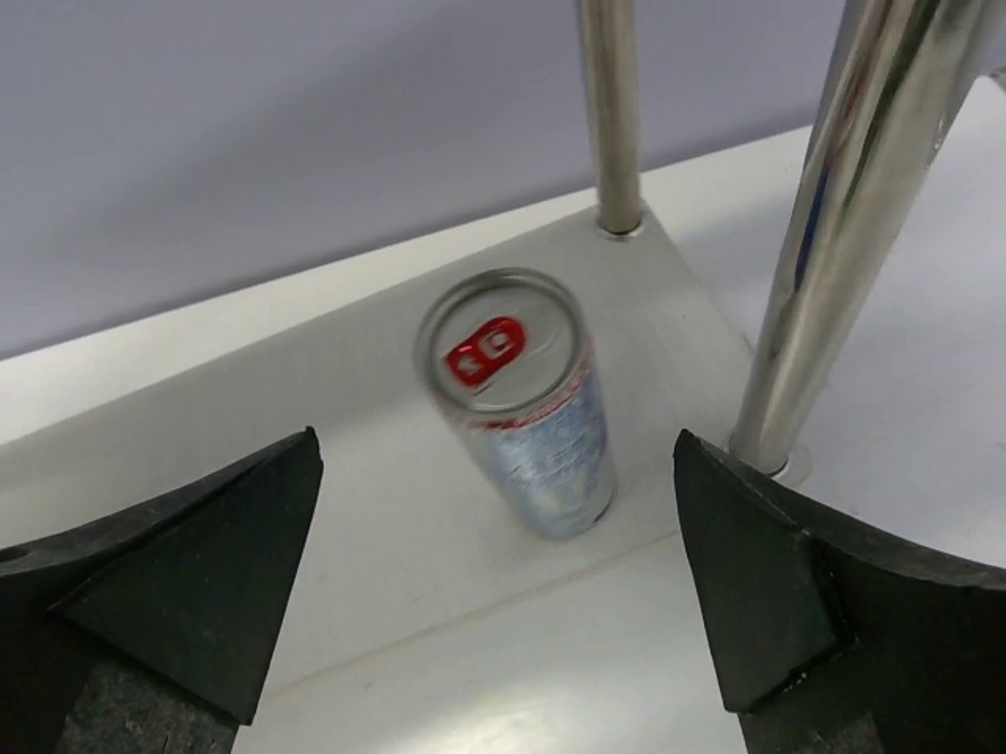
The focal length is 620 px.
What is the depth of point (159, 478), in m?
0.333
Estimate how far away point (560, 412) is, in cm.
17.2
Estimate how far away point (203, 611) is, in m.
0.097
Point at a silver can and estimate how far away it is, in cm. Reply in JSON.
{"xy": [505, 357], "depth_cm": 17.2}
